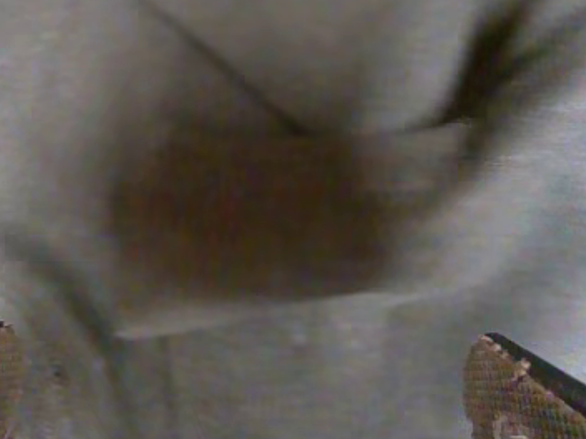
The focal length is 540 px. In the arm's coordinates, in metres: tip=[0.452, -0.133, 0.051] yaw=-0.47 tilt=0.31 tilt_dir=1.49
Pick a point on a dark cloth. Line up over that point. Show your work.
Dark cloth: at (262, 122)
Where the gripper would land: (267, 251)
Offset right in the picture ≈ -0.002 m
Offset up in the picture ≈ 0.036 m
Picture right, in the arm's axes = (cos(yaw), sin(yaw)) = (cos(-0.47), sin(-0.47)) = (0.892, -0.453)
Picture up, in the arm's axes = (-sin(yaw), cos(yaw)) = (0.453, 0.892)
Move = offset right × picture right + offset up × picture up = -0.002 × (0.892, -0.453) + 0.036 × (0.453, 0.892) = (0.015, 0.033) m
New position = tip + move = (0.452, -0.133) + (0.015, 0.033) = (0.467, -0.100) m
Length of the move = √(0.015² + 0.033²) = 0.036 m
Lined up to begin with (within 0.02 m)? 0.036 ≥ 0.02, so no
